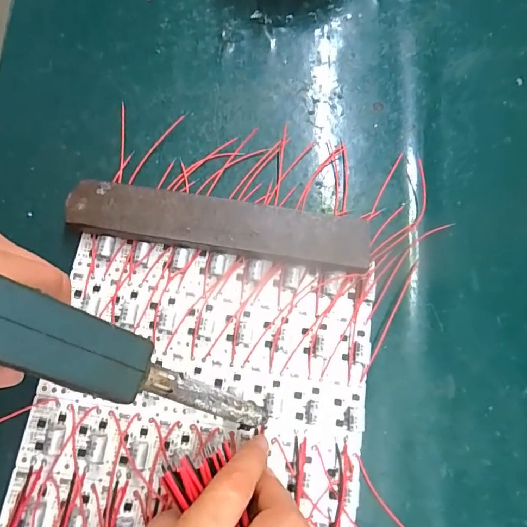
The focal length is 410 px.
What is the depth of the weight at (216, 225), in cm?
28.0
